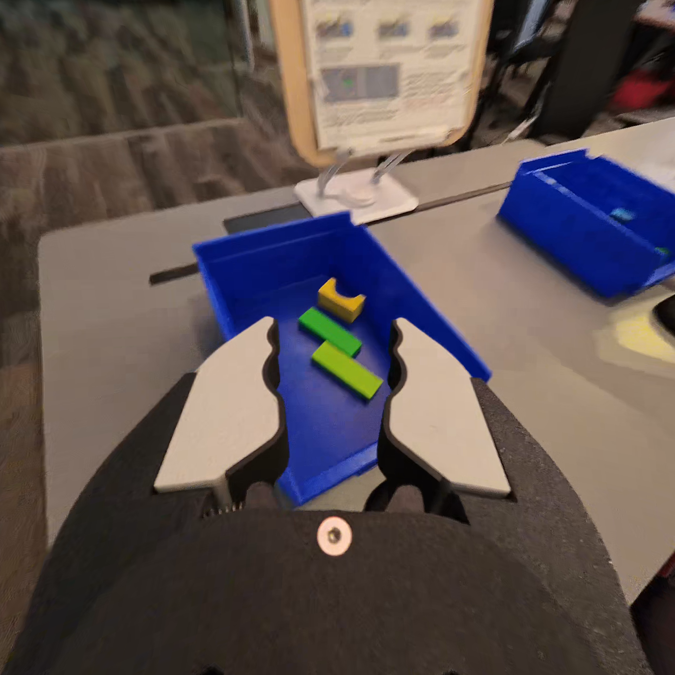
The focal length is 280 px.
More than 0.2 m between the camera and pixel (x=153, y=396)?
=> yes
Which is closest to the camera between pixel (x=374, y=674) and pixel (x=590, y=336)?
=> Should be pixel (x=374, y=674).
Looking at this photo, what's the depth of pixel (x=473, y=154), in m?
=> Somewhere near 0.758 m.
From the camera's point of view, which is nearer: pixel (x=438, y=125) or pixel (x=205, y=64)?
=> Should be pixel (x=438, y=125).
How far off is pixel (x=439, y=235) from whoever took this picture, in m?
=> 0.548 m.
